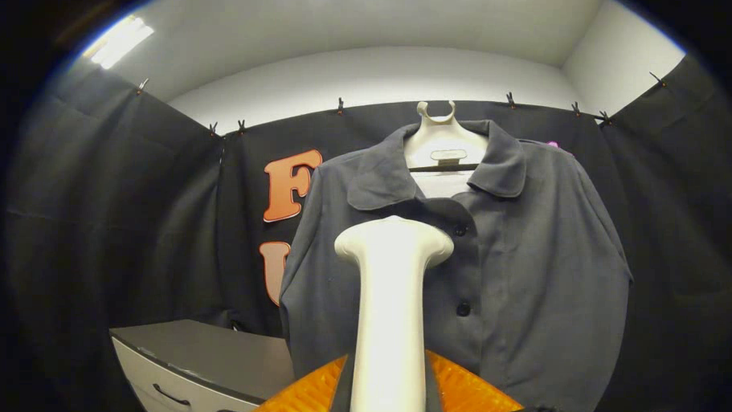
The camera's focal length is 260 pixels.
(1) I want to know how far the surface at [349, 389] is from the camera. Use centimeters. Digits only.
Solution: 8.5
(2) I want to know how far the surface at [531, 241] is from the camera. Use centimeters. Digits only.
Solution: 26.1
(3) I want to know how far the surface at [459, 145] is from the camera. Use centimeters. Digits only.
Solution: 36.4
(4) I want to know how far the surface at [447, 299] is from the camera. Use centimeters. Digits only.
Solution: 25.6
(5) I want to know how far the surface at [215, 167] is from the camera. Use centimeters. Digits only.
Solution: 121.4
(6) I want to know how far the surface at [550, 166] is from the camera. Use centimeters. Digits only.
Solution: 30.3
